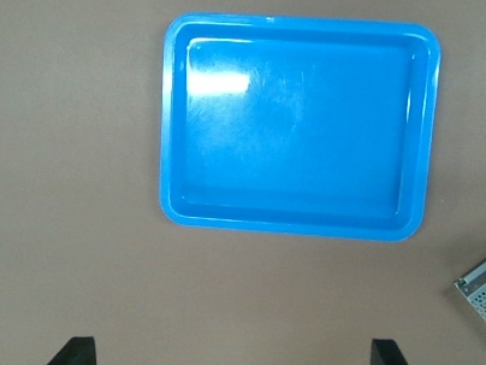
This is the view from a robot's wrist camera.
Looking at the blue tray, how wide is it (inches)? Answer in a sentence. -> It measures about 13 inches.
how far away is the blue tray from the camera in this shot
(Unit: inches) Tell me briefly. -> Roughly 24 inches from the viewpoint.
